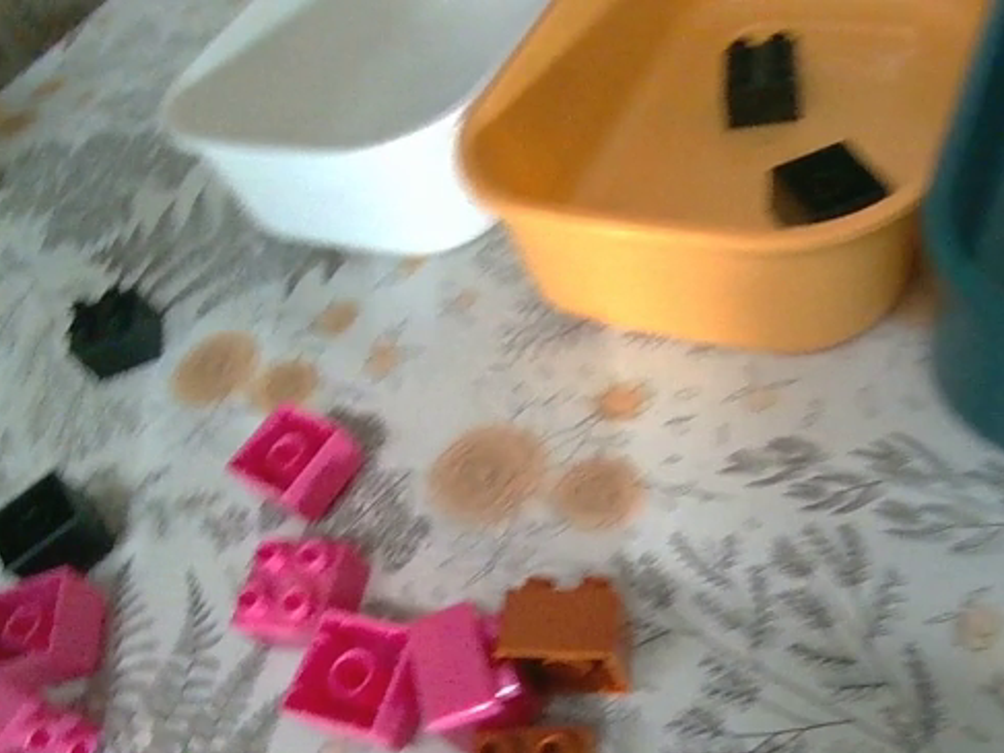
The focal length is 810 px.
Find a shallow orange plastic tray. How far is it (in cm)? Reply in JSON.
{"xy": [609, 164], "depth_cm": 34.9}
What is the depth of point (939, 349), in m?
0.235
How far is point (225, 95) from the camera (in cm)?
37.3
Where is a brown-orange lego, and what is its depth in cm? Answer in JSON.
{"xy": [563, 634], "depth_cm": 21.0}
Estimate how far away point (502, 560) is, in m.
0.263
